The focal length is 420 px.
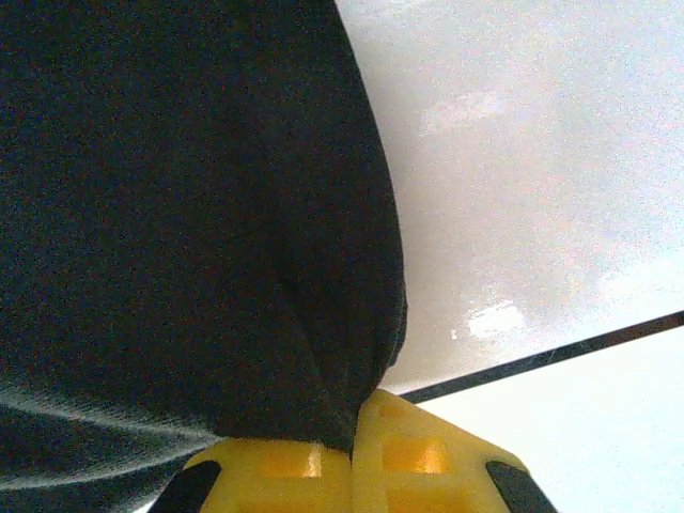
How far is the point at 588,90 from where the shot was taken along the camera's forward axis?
0.084 meters

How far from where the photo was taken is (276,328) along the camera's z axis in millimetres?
86

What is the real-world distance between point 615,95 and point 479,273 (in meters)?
0.045

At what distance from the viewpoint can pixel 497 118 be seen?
8.6 centimetres

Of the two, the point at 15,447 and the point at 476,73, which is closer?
the point at 476,73

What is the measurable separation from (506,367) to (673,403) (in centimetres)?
4.4

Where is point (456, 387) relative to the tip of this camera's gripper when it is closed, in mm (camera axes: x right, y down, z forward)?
(26, -3, 11)

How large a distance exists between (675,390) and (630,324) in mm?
23

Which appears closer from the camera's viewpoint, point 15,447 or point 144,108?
point 144,108

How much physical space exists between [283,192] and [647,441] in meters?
0.111

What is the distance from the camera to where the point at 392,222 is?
0.087 meters

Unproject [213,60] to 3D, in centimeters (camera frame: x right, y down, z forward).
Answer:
(-2.4, -3.8, 7.9)

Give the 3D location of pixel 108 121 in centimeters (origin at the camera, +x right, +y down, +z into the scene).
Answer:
(-4.6, -2.8, 8.3)

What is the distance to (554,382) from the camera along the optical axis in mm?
103

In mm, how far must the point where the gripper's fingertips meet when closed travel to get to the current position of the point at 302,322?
24

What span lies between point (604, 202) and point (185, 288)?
0.091 metres

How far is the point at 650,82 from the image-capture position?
0.083m

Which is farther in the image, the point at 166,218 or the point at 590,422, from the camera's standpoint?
the point at 590,422

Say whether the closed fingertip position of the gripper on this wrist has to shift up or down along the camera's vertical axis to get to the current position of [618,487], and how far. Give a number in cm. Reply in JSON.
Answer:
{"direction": "down", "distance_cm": 2.6}

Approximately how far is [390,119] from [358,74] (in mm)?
11

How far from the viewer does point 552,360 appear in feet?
0.335

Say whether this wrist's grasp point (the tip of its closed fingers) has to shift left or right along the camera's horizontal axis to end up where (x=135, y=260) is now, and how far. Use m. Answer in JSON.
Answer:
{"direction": "left", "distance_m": 0.045}

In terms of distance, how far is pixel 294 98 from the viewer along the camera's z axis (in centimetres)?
8.0

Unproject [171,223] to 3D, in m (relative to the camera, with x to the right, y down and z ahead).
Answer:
(-0.035, -0.008, 0.086)

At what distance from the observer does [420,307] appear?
9.8 centimetres
